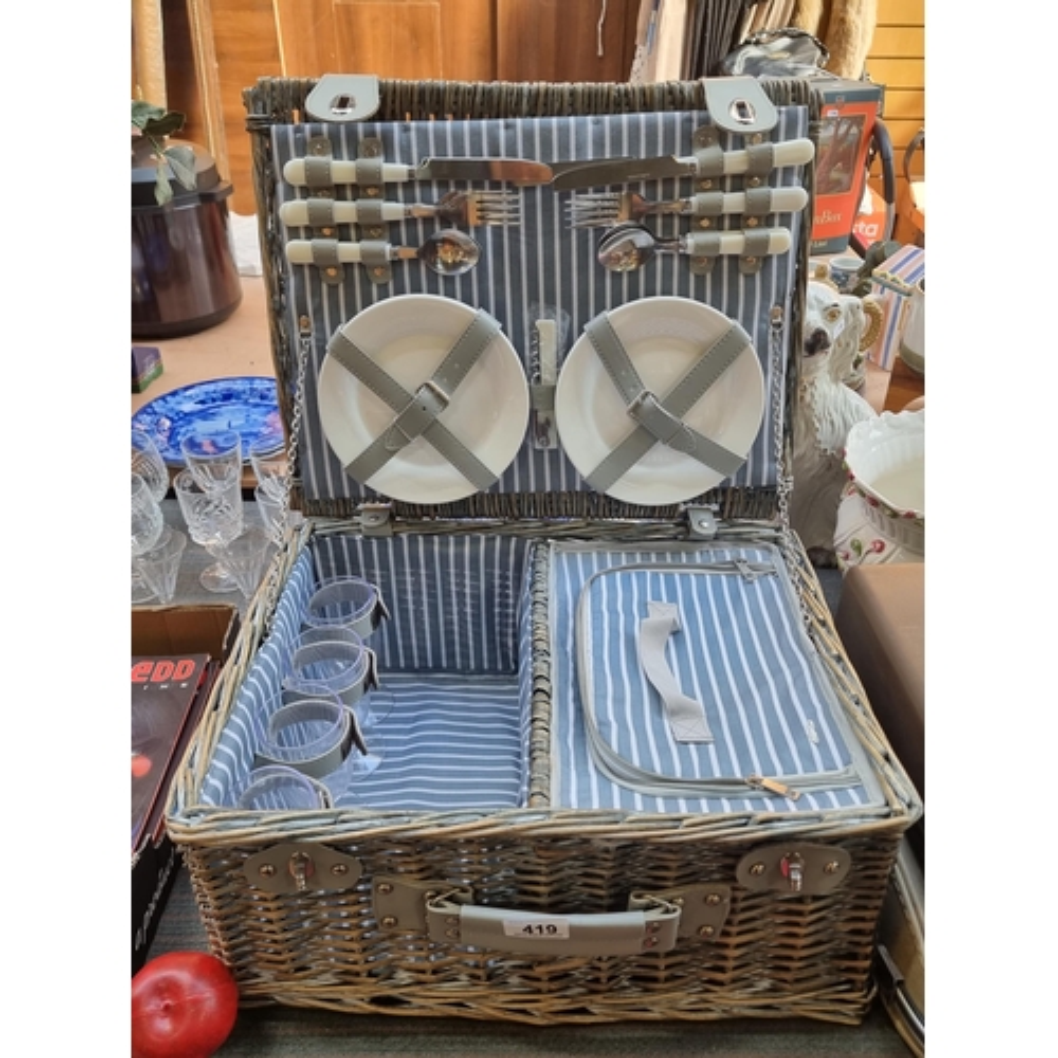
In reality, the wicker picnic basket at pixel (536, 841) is 18 inches wide.
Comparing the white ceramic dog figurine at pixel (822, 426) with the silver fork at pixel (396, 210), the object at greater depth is the white ceramic dog figurine.
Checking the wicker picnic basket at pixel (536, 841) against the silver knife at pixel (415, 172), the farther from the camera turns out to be the silver knife.
